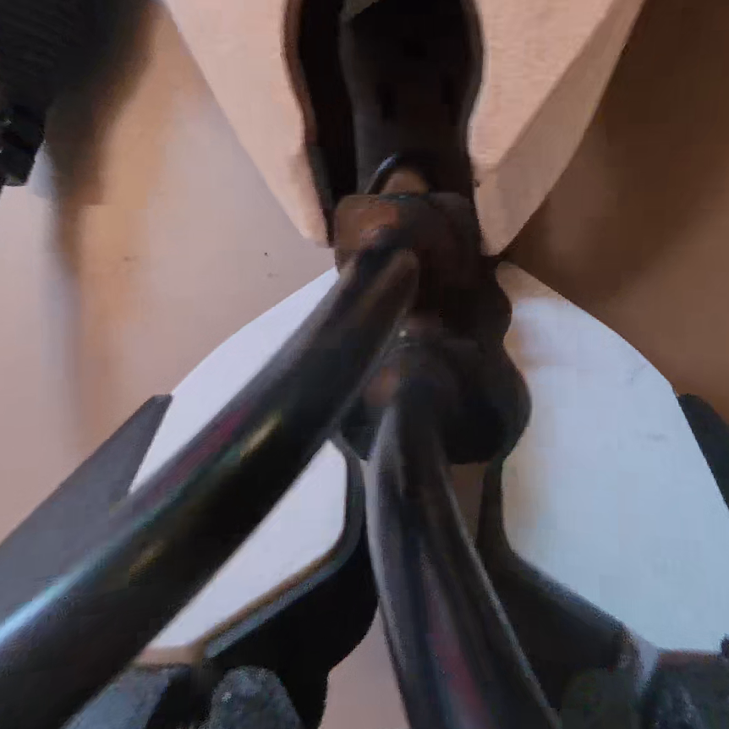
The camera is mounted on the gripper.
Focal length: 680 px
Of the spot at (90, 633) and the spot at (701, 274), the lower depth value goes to the spot at (90, 633).
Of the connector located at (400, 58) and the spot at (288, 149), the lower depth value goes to the spot at (288, 149).
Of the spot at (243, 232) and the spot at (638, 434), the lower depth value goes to the spot at (638, 434).
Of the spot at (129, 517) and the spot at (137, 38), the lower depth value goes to the spot at (129, 517).
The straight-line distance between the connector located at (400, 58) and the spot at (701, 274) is 9.0 cm.
